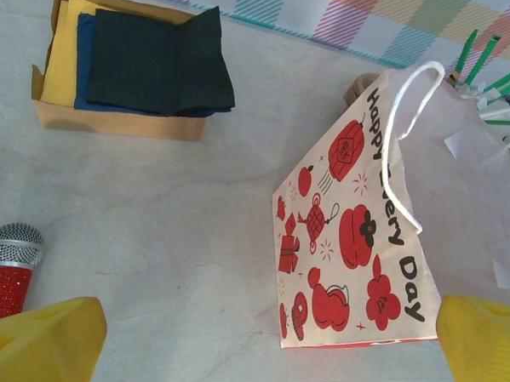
remaining stroke from the fingertips to the bag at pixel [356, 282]	0.15 m
the bag offset from gripper (L/R)	Right: 0.07 m
